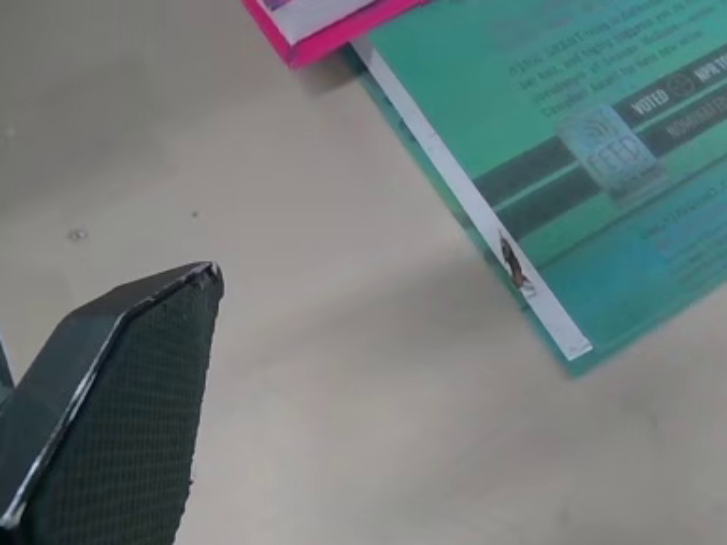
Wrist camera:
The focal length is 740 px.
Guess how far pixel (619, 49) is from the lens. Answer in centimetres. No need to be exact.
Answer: approx. 22 centimetres
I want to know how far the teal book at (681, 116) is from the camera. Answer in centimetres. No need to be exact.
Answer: approx. 22 centimetres
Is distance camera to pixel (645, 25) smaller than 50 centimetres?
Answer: yes
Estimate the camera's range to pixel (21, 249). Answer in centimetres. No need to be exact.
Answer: approx. 25 centimetres
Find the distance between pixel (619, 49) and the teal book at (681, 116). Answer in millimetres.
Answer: approx. 29 millimetres
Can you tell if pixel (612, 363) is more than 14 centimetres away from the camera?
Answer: yes
